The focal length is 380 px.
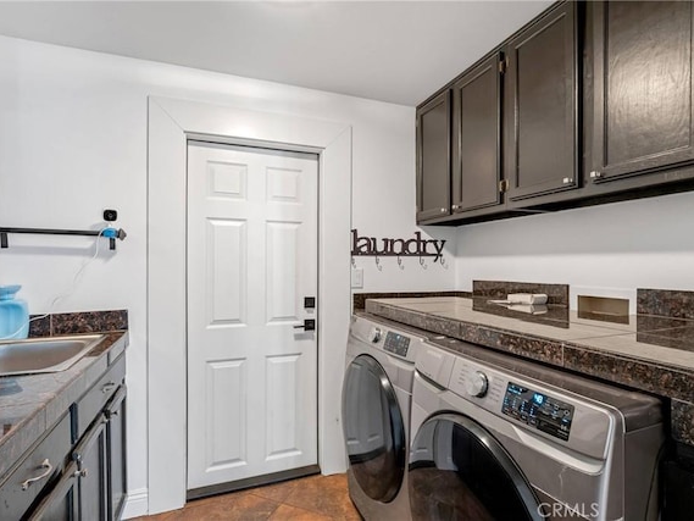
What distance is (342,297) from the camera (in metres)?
2.30

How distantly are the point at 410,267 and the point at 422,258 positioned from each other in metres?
0.11

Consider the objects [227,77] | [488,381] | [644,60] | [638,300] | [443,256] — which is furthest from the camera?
[443,256]

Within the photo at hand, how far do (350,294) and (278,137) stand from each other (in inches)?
40.2

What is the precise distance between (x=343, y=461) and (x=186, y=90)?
2307 millimetres

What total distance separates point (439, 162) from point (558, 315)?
1.15 m

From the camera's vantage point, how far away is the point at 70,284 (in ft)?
5.91

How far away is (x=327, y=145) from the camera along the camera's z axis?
7.45ft

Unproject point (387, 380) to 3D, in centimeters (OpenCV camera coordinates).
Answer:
(16, 48, 151)

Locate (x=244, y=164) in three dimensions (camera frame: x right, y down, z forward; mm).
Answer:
(-596, -561, 2194)

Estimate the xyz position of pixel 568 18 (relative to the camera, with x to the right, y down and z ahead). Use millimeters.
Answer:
(844, -918, 1435)

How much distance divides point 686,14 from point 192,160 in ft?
6.89

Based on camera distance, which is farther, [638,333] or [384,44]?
[384,44]

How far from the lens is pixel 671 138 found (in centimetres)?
115

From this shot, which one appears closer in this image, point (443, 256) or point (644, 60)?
point (644, 60)

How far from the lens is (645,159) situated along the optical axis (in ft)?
3.96

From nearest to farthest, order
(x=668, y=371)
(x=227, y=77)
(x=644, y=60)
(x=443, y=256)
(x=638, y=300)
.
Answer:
(x=668, y=371), (x=644, y=60), (x=638, y=300), (x=227, y=77), (x=443, y=256)

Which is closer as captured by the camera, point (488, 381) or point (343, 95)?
point (488, 381)

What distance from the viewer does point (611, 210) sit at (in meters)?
1.67

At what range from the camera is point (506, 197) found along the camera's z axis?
5.90 feet

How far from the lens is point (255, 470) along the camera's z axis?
7.21ft

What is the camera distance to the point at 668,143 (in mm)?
1151

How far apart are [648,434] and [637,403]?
0.06m
